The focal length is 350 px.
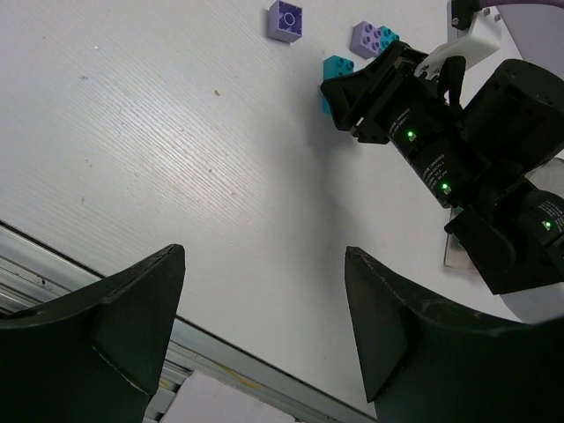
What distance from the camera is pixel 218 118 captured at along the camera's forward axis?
1.170 feet

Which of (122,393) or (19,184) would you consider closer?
(122,393)

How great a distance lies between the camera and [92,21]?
296mm

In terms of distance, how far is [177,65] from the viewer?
33.4 cm

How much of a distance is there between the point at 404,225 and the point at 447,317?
1.504 ft

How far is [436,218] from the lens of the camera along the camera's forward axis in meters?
0.54

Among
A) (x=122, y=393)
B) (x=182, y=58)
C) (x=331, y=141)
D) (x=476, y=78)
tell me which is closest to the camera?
(x=122, y=393)

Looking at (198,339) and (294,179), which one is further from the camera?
(294,179)

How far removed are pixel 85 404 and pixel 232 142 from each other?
0.31m

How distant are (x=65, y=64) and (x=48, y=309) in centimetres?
28.5

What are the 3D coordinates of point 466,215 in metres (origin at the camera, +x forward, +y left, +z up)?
(0.272, -0.151, 0.000)

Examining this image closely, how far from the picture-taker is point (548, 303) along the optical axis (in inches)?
9.95

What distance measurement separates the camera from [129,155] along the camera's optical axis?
316 millimetres

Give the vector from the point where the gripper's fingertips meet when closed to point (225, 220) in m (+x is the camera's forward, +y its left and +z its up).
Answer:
(0.216, 0.047, 0.011)

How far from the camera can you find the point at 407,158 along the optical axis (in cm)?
32.3

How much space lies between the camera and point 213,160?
356 millimetres

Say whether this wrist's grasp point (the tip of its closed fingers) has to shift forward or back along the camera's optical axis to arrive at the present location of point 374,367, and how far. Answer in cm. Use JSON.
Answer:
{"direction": "back", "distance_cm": 4.7}

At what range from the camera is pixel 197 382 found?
1.158 ft

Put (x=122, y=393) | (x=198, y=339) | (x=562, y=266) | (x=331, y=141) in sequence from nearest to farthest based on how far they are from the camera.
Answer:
(x=122, y=393)
(x=562, y=266)
(x=198, y=339)
(x=331, y=141)

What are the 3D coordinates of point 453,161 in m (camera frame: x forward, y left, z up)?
(0.287, -0.149, 0.044)

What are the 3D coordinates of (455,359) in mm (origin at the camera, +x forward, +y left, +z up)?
(56, -29, -24)

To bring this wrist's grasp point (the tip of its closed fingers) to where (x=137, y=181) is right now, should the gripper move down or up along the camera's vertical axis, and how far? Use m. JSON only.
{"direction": "up", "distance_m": 0.047}

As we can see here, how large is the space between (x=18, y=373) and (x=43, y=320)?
0.045 feet

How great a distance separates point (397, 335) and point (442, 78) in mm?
305

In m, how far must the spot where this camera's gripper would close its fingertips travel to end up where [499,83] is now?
0.21

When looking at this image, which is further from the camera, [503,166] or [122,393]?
[503,166]

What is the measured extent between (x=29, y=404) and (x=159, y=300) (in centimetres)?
5.6
